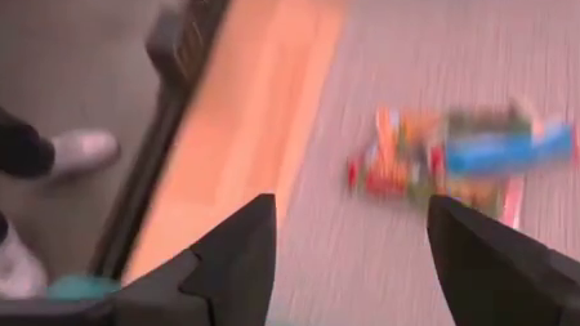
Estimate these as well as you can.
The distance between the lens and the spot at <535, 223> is 319 millimetres.
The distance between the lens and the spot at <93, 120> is 1191 millimetres.
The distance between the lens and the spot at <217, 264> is 73 millimetres.
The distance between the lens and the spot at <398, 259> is 307 millimetres.
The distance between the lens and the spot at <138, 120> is 1192 millimetres.
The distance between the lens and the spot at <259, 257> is 91 millimetres.
